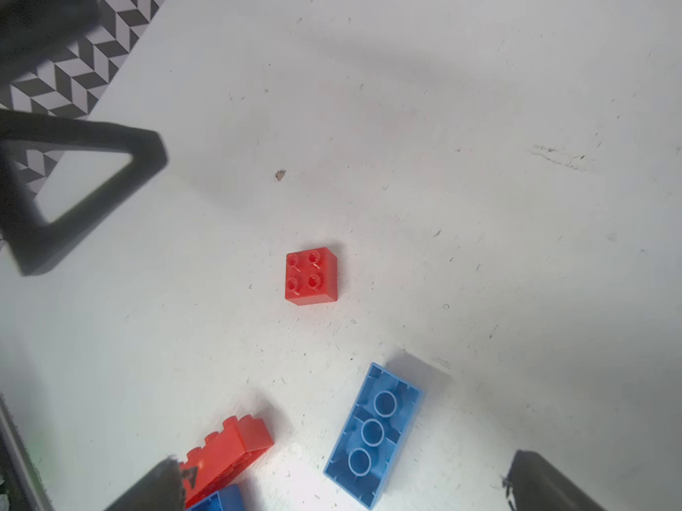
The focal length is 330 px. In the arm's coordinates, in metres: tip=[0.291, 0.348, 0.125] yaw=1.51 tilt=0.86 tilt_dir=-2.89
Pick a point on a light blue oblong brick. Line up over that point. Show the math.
Light blue oblong brick: at (374, 434)
Where the gripper would land: (395, 442)
Gap right in the picture ≈ -0.011 m
Gap up in the picture ≈ 0.003 m
Picture right, in the arm's axes = (cos(yaw), sin(yaw)) = (cos(1.51), sin(1.51)) = (0.061, 0.998)
Picture up, in the arm's axes = (-sin(yaw), cos(yaw)) = (-0.998, 0.061)
Move = gap right * picture right + gap up * picture up = -0.011 * (0.061, 0.998) + 0.003 * (-0.998, 0.061) = (-0.004, -0.011) m
New position = tip + move = (0.291, 0.348) + (-0.004, -0.011) = (0.287, 0.337) m
Length of the move = sqrt((-0.004)^2 + (-0.011)^2) = 0.012 m
Lined up before moving (within 0.02 m)? 0.012 < 0.02, so yes
